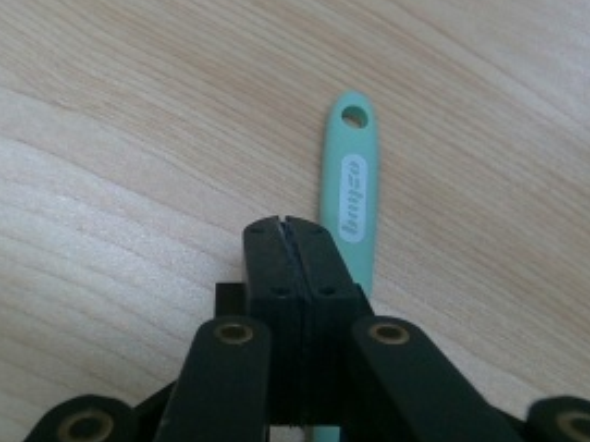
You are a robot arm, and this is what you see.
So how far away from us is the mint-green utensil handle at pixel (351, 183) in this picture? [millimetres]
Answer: Approximately 131 millimetres.
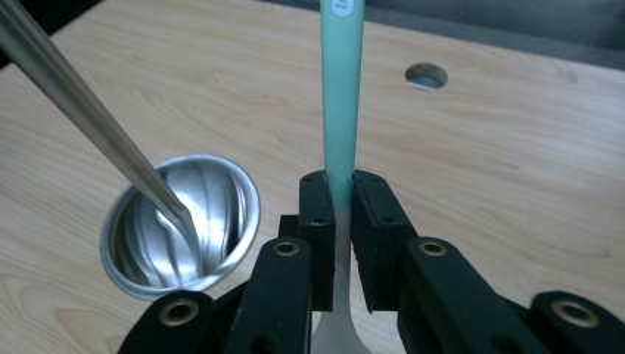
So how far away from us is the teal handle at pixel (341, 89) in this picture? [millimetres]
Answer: Approximately 85 millimetres.
